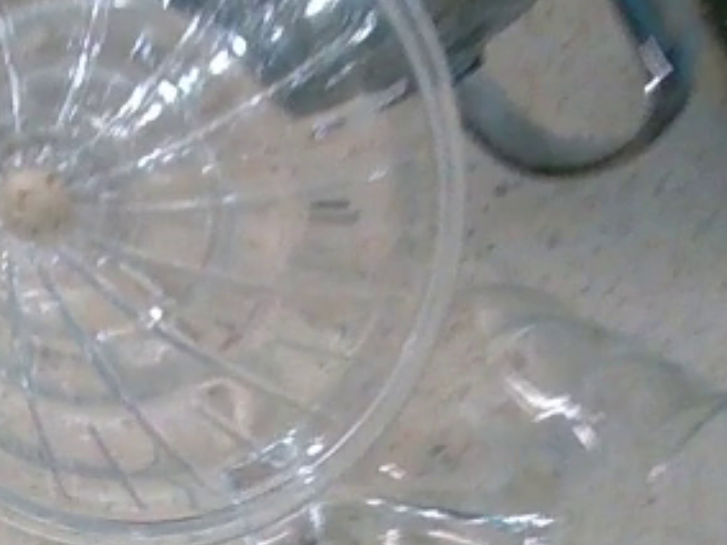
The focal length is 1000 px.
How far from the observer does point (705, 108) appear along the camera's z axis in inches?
13.05

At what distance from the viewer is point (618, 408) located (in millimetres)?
319

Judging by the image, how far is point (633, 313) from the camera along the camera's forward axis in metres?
0.32

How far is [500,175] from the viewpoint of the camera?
0.29 meters

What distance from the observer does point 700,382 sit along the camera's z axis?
1.110 feet

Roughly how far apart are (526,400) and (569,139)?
0.08 meters

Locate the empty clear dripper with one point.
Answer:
[126, 185]

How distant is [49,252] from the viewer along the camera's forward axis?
212mm

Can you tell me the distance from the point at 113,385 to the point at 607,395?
16.2 centimetres

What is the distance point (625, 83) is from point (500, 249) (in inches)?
2.68

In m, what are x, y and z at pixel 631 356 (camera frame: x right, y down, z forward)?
(0.082, 0.026, 0.321)

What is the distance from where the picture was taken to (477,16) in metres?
0.21

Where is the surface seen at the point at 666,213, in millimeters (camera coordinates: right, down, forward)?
(93, -18, 325)

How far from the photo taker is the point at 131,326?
0.22 m
